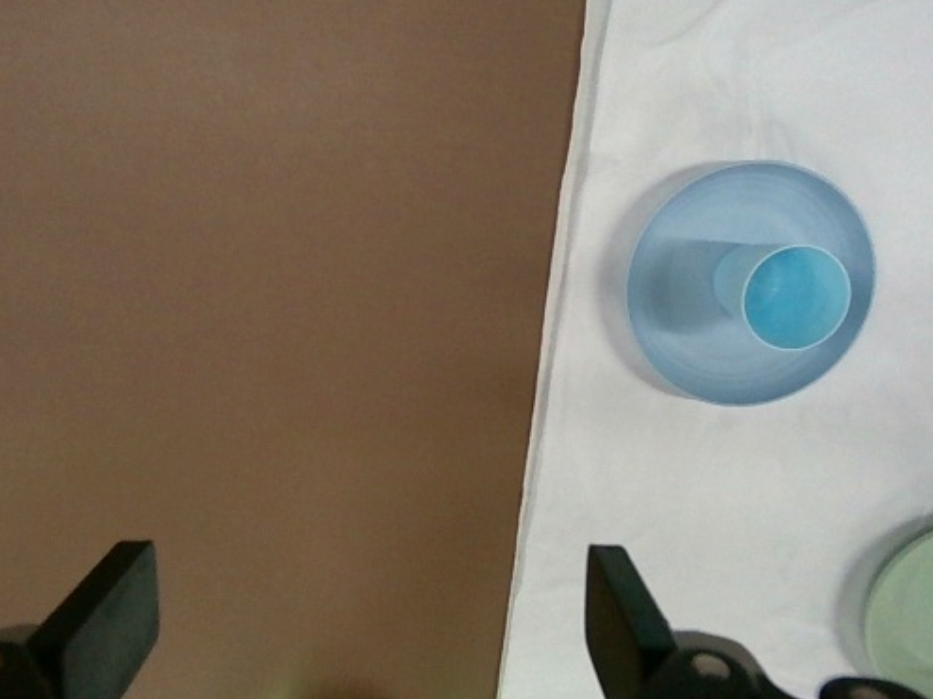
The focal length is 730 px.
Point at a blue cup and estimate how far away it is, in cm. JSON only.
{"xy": [798, 298], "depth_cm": 54.6}
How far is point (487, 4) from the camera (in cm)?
56.1
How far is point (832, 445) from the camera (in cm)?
62.4
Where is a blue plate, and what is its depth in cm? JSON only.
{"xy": [752, 377], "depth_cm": 60.2}
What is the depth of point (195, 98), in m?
0.58
